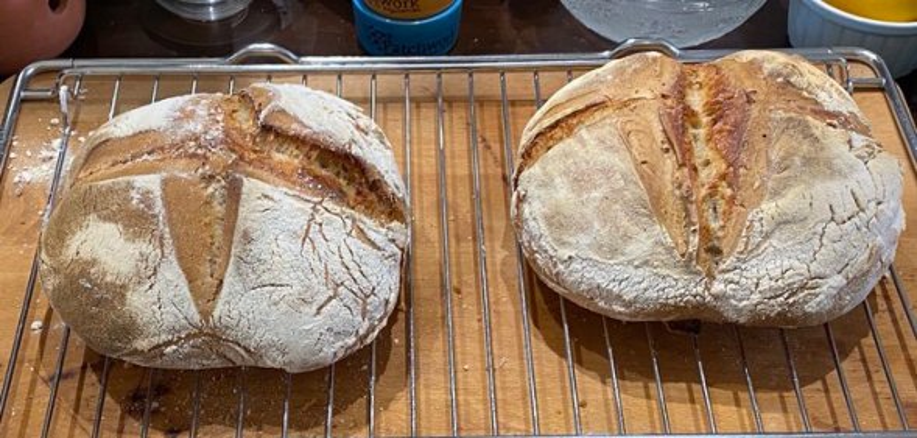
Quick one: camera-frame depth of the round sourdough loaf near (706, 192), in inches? Estimated at 29.5 in.
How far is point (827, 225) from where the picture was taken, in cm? Point (827, 225) sits about 74.0 cm away.
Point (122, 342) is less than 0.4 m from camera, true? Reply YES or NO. NO
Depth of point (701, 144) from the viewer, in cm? Maybe 76.8 cm.
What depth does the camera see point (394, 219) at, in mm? 769 mm.
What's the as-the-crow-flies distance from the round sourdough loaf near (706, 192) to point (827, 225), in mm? Just about 64 mm.
